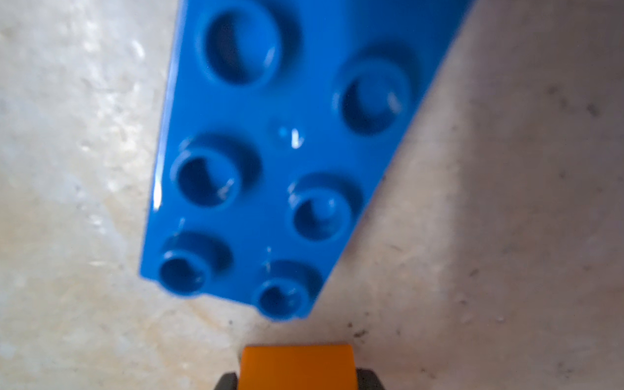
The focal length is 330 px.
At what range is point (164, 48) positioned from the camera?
0.191 feet

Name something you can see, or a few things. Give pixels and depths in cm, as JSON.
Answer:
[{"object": "orange brick", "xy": [299, 389], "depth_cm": 8.4}]

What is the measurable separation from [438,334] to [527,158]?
0.053m

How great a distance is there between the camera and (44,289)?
0.265 ft

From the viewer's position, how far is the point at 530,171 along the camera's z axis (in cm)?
7.6

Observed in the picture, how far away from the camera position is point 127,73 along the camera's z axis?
0.059 metres

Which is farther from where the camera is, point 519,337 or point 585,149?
point 519,337

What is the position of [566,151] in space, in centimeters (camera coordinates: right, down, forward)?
(5.4, -0.8, 7.4)

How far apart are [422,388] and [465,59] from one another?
0.098 metres

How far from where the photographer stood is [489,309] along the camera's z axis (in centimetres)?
9.6

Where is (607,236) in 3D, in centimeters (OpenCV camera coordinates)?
(7.3, 1.0, 8.6)

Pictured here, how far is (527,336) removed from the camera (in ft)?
0.337

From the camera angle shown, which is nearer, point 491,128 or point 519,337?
point 491,128

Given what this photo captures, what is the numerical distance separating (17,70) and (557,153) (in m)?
0.107

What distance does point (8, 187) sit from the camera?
0.067m

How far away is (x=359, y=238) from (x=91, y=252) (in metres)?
0.065

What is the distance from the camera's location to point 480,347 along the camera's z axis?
4.06 inches
